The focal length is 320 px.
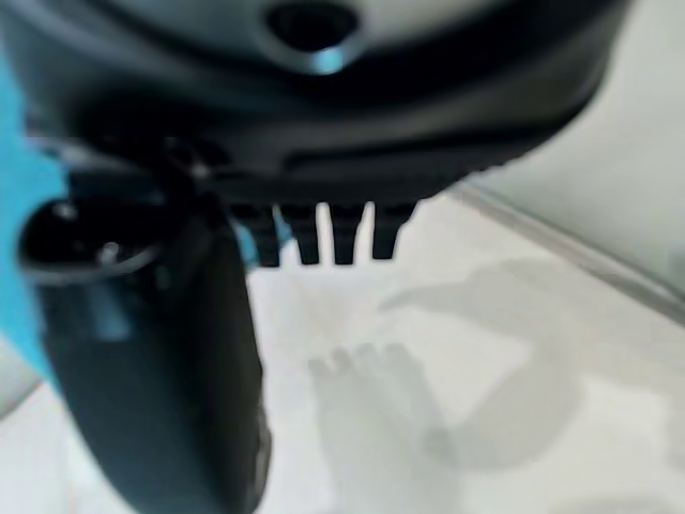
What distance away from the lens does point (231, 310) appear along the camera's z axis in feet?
0.24

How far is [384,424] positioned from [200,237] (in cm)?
22.4

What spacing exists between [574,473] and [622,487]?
0.072 ft

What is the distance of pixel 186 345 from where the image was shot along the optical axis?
0.207 feet

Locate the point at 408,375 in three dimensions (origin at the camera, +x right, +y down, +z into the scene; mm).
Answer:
(52, 83, 249)

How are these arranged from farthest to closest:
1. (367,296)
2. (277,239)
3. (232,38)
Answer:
(367,296) → (277,239) → (232,38)

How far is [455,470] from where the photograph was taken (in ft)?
0.68

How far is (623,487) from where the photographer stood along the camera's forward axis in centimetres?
16.7

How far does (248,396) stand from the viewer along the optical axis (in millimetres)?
80

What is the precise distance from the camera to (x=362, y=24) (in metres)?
0.04

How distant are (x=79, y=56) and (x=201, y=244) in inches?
1.29

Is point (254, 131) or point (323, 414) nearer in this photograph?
point (254, 131)

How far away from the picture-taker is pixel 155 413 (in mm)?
65

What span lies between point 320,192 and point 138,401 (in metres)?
0.06

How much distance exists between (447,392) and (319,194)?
0.21 meters

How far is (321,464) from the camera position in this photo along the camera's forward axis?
25.0 cm

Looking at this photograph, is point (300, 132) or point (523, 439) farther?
point (523, 439)

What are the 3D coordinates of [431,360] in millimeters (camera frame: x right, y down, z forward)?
(69, 71, 246)

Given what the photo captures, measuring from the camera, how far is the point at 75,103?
48mm

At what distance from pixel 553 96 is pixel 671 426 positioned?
21.8 centimetres

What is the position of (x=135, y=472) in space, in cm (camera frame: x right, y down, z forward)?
(-4.7, 4.6, 7.3)

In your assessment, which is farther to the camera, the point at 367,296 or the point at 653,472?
the point at 367,296

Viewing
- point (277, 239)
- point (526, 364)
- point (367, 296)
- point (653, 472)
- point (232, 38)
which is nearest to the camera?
point (232, 38)
